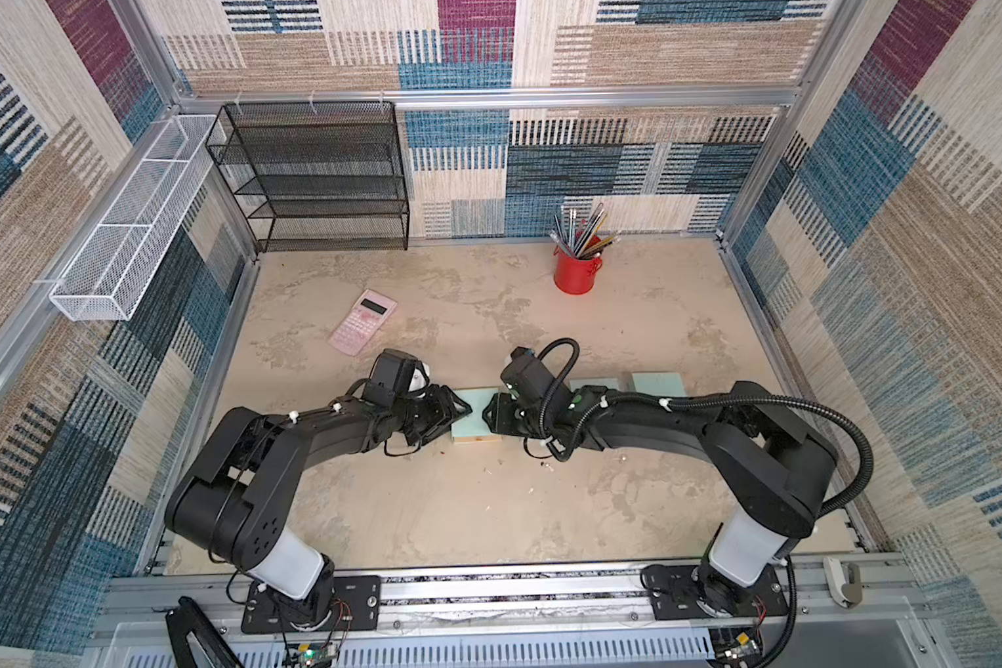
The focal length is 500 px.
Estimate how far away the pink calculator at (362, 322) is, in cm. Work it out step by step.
Endpoints: (341, 351), (384, 294)
True span ≈ 15.6 cm
Span in the image = √((384 - 341)² + (351 - 294)²) = 71 px
Depth = focal length × true span / span in the image = 500 × 15.6 / 71 = 109.9 cm
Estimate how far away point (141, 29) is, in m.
0.830
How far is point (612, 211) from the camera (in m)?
1.220
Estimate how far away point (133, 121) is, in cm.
84.9
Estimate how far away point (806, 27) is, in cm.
88.0
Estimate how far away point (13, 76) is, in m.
0.621
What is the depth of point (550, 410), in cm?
69.8
